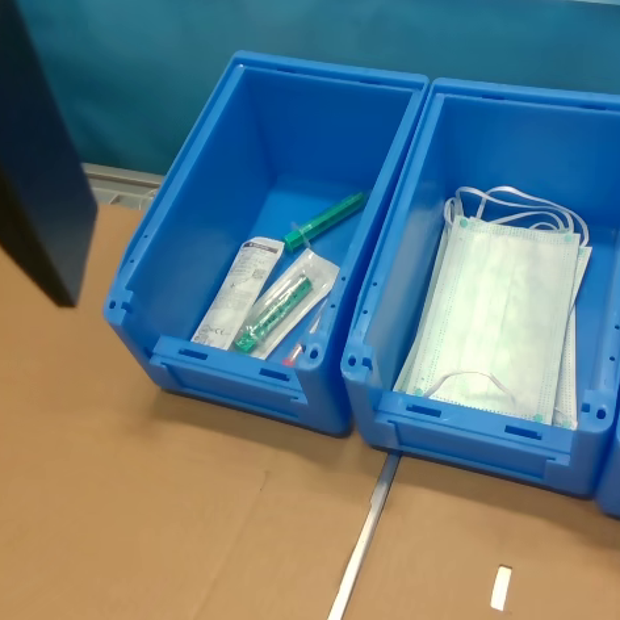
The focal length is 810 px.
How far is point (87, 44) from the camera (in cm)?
79.3
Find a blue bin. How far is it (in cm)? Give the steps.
Location: (292, 134)
Edges: (219, 403), (296, 60)
Apparent span = √((296 - 219)² + (403 - 60)²) = 352 px
Real span ≈ 26.0 cm
Depth = focal length · real span / apparent span = 810 · 26.0 / 352 = 59.8 cm
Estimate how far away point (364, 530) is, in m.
0.507
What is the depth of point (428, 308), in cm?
58.7
